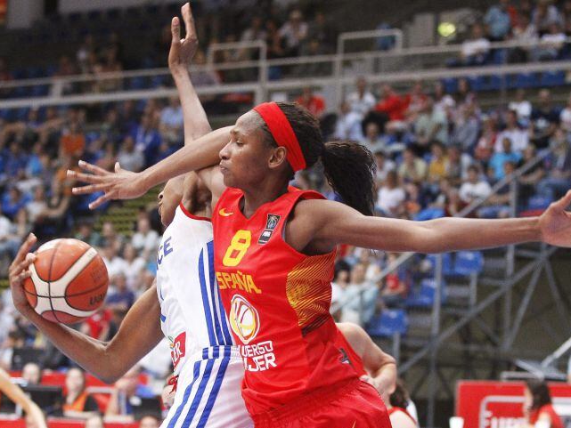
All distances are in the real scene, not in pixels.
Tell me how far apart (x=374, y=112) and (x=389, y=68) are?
156cm

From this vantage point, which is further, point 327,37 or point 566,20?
point 327,37

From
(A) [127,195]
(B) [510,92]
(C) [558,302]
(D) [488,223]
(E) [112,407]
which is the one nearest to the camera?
(D) [488,223]

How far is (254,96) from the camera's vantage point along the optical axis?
1890 cm

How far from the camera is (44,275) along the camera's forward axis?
4.24 meters

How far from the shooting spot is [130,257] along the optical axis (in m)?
15.5

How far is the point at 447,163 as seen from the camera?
14.8 meters

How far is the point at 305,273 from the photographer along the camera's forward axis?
144 inches

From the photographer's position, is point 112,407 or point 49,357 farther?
point 49,357

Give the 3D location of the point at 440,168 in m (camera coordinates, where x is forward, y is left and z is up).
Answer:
(14.80, -2.20, 0.64)

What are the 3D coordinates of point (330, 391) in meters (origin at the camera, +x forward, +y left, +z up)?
(3.71, -0.16, -0.63)

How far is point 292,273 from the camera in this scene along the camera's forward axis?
3643 millimetres

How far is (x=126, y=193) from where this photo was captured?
13.3 ft

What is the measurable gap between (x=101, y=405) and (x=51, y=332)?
7276 millimetres

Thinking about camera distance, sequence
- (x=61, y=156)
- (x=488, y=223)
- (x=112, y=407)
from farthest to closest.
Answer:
(x=61, y=156)
(x=112, y=407)
(x=488, y=223)

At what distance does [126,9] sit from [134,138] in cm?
778

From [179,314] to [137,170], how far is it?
14016mm

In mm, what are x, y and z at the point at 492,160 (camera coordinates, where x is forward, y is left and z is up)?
(14617, -2894, 749)

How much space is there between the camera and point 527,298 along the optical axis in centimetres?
1380

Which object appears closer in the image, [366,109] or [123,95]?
[366,109]

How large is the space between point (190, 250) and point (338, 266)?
9.60 metres

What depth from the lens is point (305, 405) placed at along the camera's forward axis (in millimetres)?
3675

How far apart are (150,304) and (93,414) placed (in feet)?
20.5
